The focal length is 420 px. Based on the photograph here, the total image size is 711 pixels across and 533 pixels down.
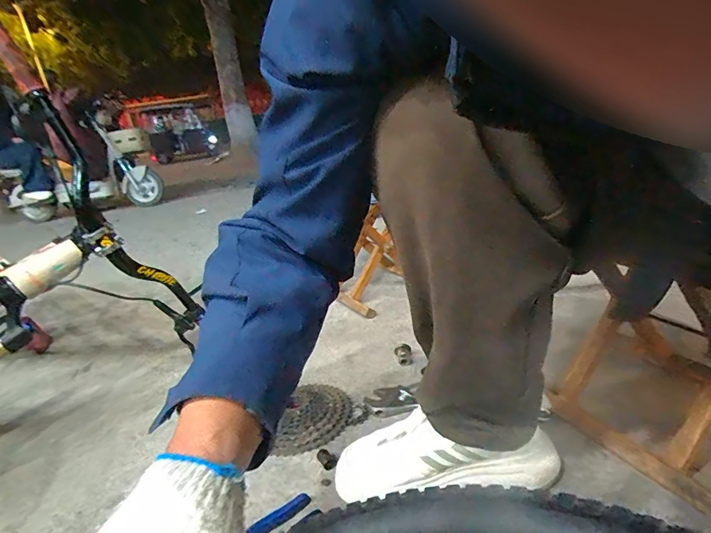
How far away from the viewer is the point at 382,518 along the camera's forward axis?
1.360 ft

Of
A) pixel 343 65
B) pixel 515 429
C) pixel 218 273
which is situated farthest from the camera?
pixel 515 429

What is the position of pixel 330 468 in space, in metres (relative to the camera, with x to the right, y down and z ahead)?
(-0.036, 0.284, 0.597)

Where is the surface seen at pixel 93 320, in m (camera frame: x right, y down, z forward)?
(-0.778, 0.160, 1.261)

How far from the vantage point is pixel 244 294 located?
300mm

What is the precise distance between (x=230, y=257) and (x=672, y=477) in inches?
21.62

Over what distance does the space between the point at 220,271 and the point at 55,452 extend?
0.633 metres

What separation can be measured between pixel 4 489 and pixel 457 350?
73.8 centimetres

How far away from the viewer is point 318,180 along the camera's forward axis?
29.4cm

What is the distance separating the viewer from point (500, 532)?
370 mm

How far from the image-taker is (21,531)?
0.564 meters

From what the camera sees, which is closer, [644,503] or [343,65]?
[343,65]

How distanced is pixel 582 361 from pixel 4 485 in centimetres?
89.8

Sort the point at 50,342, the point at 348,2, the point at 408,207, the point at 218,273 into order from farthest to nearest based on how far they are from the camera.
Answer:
the point at 50,342 → the point at 218,273 → the point at 408,207 → the point at 348,2

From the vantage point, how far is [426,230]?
291 mm

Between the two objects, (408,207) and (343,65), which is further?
(408,207)

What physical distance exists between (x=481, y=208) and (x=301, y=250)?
0.139 metres

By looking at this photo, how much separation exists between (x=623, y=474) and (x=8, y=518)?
82.1 cm

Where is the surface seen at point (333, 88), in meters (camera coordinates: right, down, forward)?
(-0.013, -0.107, 0.254)

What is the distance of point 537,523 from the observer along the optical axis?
0.361 meters

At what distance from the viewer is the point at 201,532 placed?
19.9 cm

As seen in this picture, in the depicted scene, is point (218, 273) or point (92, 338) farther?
point (92, 338)

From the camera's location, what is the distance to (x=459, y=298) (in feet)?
1.014
